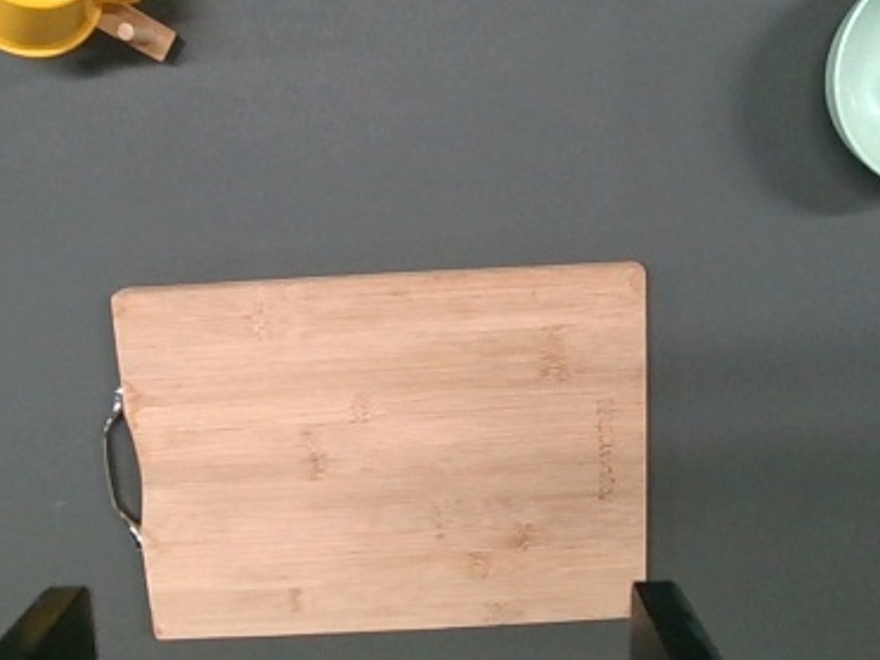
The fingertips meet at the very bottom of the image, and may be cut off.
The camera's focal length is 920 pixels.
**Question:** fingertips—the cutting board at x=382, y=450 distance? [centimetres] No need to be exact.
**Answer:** approximately 42 centimeters

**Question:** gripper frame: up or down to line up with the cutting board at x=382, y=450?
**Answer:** down

